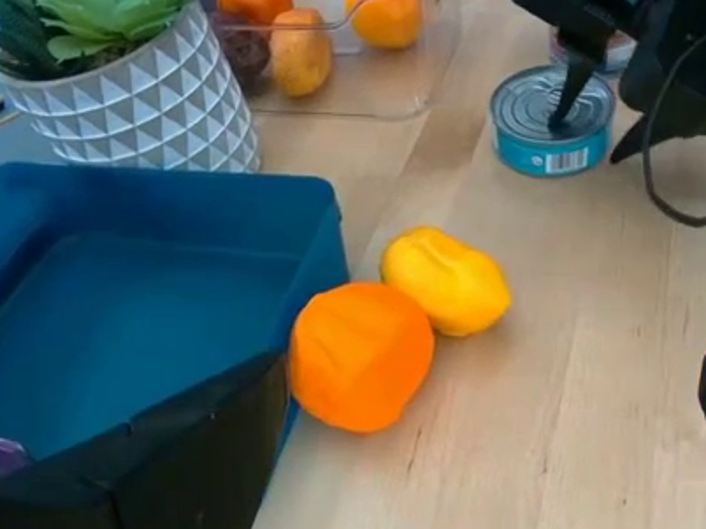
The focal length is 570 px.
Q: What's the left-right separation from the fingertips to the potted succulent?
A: Compared with the fingertips, the potted succulent sits off to the side by 0.212 m to the left.
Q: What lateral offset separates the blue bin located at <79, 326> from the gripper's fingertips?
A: Relative to the jaws, the side-to-side position of the blue bin is 0.241 m to the left.
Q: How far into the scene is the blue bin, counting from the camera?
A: The blue bin sits 0.364 m from the camera.
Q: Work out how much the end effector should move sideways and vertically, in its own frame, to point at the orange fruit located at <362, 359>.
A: The sideways and vertical offset from the gripper's axis to the orange fruit located at <362, 359> is 0.046 m to the left and 0.075 m down.
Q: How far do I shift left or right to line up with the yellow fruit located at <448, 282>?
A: To line the gripper up with the yellow fruit located at <448, 282>, it needs to move 0.004 m to the left.
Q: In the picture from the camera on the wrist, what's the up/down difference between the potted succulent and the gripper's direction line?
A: Measured in the wrist cam image, the potted succulent's vertical distance from the end effector's aim line is 0.072 m up.
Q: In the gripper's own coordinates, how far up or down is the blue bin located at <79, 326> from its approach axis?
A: The gripper's vertical error to the blue bin located at <79, 326>, expressed in its own frame, is 0.098 m down.
